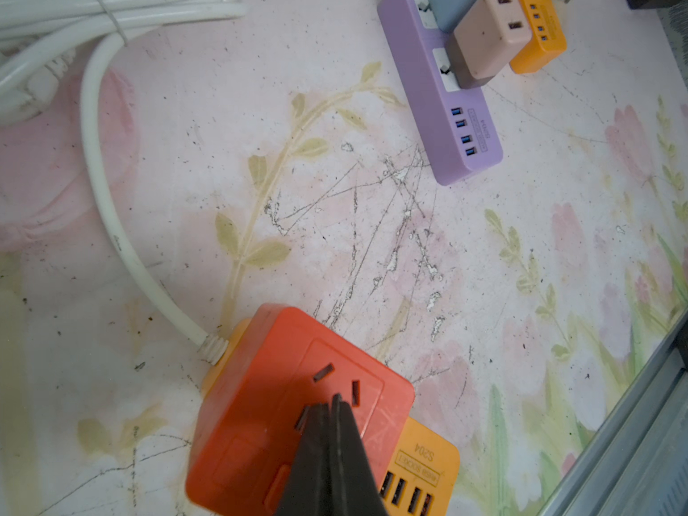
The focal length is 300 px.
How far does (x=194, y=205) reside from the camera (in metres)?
0.173

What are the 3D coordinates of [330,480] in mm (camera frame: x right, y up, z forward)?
(-3, -47, 69)

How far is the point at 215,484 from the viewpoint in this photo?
85 millimetres

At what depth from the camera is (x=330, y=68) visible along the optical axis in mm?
227

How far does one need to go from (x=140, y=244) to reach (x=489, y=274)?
0.264m

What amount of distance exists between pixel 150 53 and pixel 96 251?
11.5 cm

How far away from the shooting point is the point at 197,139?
7.02 inches

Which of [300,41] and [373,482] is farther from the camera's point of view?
[300,41]

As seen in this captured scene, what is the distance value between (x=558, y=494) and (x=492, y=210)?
0.236 m

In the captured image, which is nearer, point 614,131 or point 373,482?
point 373,482

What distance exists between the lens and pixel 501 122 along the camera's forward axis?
305mm

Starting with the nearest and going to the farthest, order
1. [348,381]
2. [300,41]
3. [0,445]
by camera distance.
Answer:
[348,381] < [0,445] < [300,41]

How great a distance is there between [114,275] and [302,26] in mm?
205

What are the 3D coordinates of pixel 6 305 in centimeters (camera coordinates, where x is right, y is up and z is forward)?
(-15.9, -2.1, 13.3)

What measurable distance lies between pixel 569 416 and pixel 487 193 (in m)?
0.207

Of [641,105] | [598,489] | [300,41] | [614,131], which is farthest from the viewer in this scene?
[641,105]

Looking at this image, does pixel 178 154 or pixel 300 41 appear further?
pixel 300 41

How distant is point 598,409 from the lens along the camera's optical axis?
1.020 feet

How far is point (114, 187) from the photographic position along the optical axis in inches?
6.18

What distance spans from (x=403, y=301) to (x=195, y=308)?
142 mm

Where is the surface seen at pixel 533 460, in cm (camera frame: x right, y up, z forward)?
(15.9, -15.9, 26.5)

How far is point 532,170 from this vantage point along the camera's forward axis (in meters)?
0.316

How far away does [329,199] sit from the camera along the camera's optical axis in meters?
0.212
